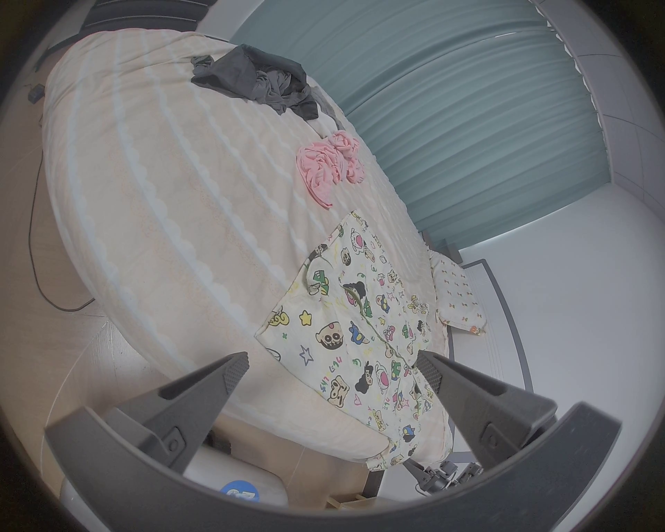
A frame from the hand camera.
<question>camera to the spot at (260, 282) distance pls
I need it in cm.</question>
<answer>Approximately 21.2 centimeters.</answer>
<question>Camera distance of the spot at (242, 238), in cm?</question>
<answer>Maybe 21.4 centimeters.</answer>
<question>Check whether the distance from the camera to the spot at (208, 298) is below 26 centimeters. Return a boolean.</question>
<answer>True</answer>
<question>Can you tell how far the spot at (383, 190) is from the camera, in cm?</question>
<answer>Close to 93.5 centimeters.</answer>
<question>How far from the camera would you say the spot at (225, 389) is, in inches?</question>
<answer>Around 2.7 inches.</answer>
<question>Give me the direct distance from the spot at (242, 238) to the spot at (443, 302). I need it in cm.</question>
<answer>It comes to 109.8 centimeters.</answer>
